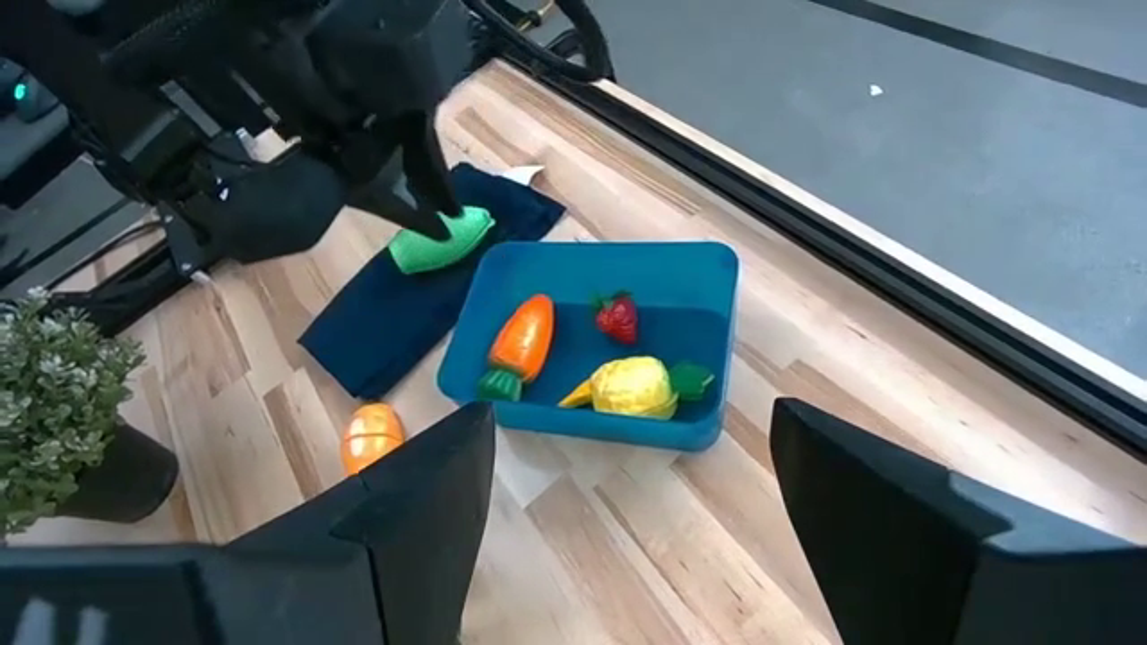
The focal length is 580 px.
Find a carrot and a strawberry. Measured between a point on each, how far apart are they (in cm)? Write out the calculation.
Carrot: at (520, 350), depth ≈ 41.5 cm
Strawberry: at (615, 319), depth ≈ 41.4 cm
Offset across the image ≈ 7.1 cm
Depth offset = 41.5 - 41.4 = 0.1 cm
Total distance = √(offset across the image² + depth offset²) = √(7.1² + 0.1²) = 7.1 cm
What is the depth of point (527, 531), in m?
0.380
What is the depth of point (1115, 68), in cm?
146.8
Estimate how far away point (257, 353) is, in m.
0.544
